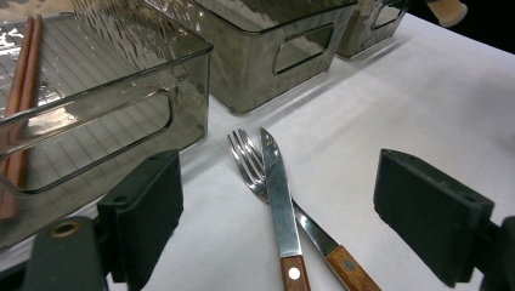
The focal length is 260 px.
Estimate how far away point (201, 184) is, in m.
0.181
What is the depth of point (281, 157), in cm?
19.9
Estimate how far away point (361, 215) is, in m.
0.183
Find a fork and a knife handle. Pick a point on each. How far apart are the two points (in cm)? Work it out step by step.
Fork: at (355, 278), depth ~ 14.1 cm
Knife handle: at (292, 270), depth ~ 14.1 cm
Offset in the image plane ~ 3.4 cm
Depth offset = 14.1 - 14.1 = 0.0 cm
Total distance = sqrt(offset in the image plane**2 + depth offset**2) = sqrt(3.4**2 + 0.0**2) = 3.4 cm
